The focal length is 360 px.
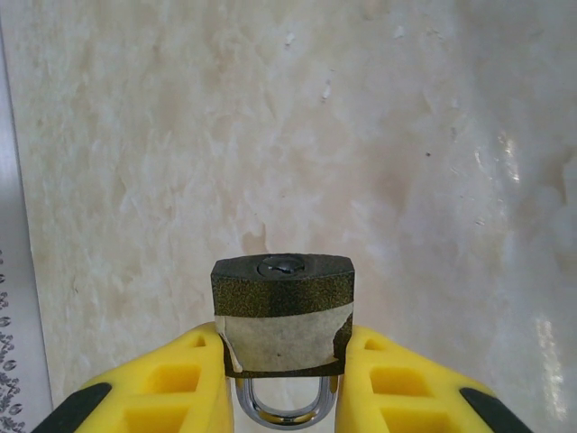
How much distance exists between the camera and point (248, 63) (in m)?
0.271

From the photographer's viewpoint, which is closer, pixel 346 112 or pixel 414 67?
pixel 414 67

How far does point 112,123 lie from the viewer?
381 millimetres

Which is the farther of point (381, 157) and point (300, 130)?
point (300, 130)

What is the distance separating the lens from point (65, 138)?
0.442 meters

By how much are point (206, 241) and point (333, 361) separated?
239 mm

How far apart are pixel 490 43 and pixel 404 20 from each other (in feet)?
0.165

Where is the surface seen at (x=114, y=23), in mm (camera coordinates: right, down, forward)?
(-177, -206, 369)

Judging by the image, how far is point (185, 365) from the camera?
7.2cm

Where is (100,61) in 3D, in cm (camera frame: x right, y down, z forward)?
(-20.1, -17.4, 38.8)

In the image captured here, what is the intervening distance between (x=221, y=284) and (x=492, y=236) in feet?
0.541

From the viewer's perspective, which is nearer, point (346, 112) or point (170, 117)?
point (346, 112)

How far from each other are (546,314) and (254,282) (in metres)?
0.173

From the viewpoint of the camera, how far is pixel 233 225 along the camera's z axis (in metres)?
0.290

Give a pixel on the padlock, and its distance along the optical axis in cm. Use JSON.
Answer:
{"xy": [282, 311], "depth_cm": 7.6}

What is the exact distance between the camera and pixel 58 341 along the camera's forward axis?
486mm

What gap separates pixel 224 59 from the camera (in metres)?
0.285

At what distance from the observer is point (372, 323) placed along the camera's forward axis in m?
0.226
